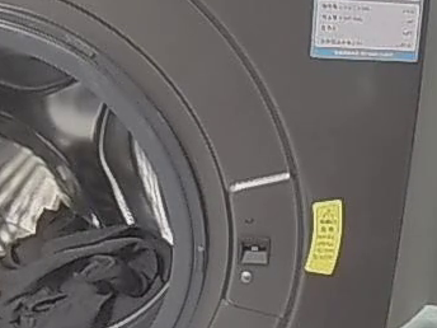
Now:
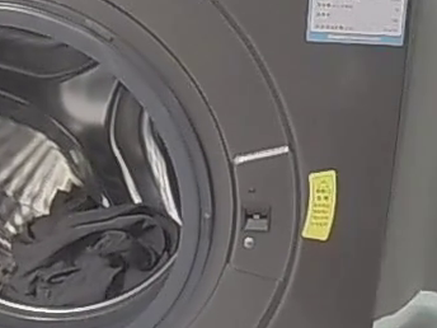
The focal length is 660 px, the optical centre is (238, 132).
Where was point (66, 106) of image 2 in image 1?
[53, 119]
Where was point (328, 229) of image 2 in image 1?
[333, 262]
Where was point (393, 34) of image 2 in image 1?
[406, 50]
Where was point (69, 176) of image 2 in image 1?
[56, 193]
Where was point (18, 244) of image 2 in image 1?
[2, 268]
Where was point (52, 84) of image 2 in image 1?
[38, 97]
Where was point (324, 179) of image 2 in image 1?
[329, 209]
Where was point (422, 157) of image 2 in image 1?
[427, 169]
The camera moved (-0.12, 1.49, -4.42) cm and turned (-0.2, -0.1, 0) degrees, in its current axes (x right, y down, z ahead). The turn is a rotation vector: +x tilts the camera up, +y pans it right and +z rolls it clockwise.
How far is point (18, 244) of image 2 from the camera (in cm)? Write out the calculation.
In image 1: (2, 268)
Lens distortion: too large to triangulate
Depth ≈ 67.3 cm
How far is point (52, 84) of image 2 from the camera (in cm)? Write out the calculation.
In image 1: (38, 97)
Lens distortion: too large to triangulate
Depth ≈ 76.5 cm
